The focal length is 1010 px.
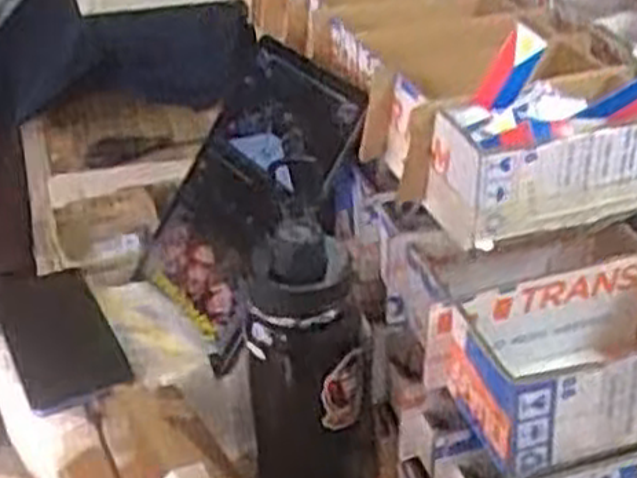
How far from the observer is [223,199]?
84.3cm

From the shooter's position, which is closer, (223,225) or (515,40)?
(515,40)

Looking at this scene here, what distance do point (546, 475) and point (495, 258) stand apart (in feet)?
0.588

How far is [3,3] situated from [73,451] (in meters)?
1.727

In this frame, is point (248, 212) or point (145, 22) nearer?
point (248, 212)

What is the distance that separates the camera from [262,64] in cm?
85.4

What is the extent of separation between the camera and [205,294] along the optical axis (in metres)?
0.859

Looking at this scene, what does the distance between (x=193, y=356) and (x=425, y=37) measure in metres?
0.329

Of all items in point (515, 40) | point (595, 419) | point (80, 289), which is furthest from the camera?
point (80, 289)

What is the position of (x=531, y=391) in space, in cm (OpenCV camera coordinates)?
(12.1, 8.7, 56.7)

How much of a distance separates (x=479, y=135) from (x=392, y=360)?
0.188 metres

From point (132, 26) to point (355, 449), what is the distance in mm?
1075

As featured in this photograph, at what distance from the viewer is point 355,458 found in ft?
2.540

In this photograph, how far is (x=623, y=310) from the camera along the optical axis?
0.688 meters

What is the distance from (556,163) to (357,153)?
17.9 centimetres

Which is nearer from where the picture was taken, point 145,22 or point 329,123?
point 329,123

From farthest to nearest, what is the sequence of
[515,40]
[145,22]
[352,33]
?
1. [145,22]
2. [352,33]
3. [515,40]

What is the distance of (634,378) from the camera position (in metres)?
0.590

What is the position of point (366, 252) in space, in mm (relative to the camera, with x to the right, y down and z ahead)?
(37, 11, 780)

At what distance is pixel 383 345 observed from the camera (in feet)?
2.487

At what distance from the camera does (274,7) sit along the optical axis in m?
1.013

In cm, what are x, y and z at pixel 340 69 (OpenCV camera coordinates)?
(1.9, -14.3, 84.8)

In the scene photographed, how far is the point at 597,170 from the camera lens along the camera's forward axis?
65.9 cm
